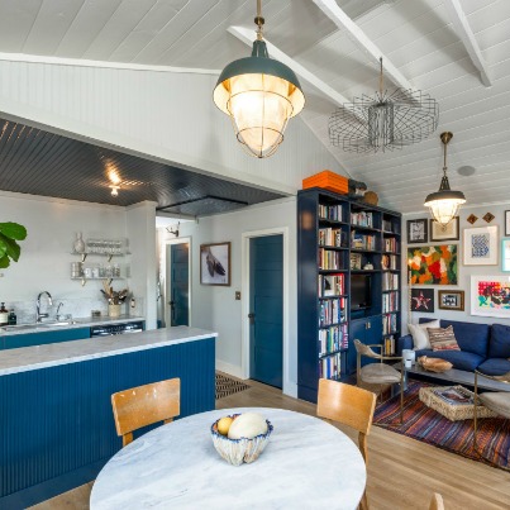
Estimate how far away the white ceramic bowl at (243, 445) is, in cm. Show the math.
Endpoints: (209, 429), (273, 429)
Actual size ≈ 23.8 cm
Apparent size = 273 - 209 = 64 px
Focal length ≈ 360 px
Distance from the camera = focal length * actual size / apparent size = 360 * 23.8 / 64 = 133.9 cm
